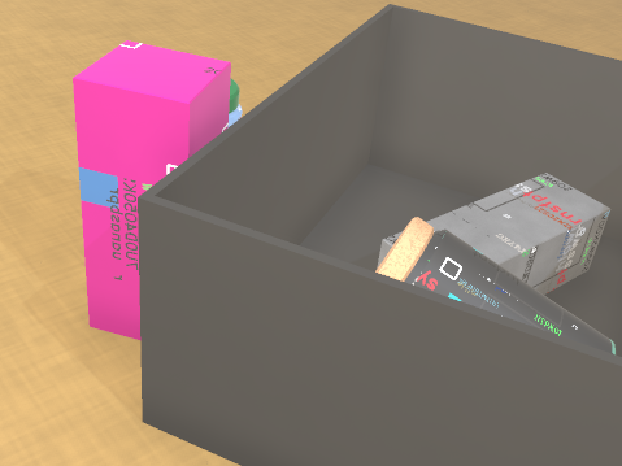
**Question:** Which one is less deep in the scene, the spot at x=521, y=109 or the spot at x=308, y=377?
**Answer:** The spot at x=308, y=377

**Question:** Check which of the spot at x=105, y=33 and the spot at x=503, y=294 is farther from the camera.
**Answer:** The spot at x=105, y=33

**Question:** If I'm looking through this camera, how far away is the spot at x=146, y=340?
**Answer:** Approximately 0.464 m

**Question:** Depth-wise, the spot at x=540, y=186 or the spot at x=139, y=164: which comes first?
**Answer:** The spot at x=139, y=164

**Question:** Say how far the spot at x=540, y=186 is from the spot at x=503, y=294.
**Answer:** Approximately 0.255 m

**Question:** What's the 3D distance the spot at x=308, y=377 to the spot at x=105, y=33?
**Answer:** Approximately 0.747 m

